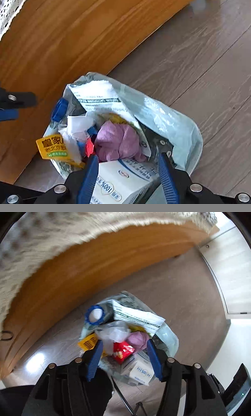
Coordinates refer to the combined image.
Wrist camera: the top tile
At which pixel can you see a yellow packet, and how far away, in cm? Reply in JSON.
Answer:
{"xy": [54, 149], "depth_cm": 28.4}

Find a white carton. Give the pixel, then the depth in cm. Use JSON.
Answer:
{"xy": [119, 187], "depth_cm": 21.0}

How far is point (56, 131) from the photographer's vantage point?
32.3cm

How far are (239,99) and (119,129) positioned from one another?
338 mm

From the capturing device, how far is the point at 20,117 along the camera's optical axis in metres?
0.361

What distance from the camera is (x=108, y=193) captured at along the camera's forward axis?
0.202 meters

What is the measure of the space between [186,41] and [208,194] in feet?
1.644

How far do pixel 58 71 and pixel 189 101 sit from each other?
13.50 inches

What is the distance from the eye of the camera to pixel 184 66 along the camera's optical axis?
457 mm

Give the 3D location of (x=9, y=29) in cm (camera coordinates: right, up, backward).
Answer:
(-19.8, 12.9, -21.2)

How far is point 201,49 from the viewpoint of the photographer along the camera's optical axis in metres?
0.453

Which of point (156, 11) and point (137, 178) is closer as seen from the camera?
point (137, 178)

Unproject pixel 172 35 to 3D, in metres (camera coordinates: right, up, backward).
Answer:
(0.153, 0.222, -0.503)

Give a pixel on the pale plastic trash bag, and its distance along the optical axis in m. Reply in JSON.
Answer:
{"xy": [173, 122], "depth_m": 0.230}

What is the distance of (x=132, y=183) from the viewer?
0.223 meters

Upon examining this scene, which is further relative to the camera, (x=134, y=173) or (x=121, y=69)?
(x=121, y=69)

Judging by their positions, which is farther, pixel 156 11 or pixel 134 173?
pixel 156 11

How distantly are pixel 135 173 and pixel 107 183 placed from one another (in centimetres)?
5.9

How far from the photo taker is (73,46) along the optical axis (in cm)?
33.6

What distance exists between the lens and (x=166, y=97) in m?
0.452
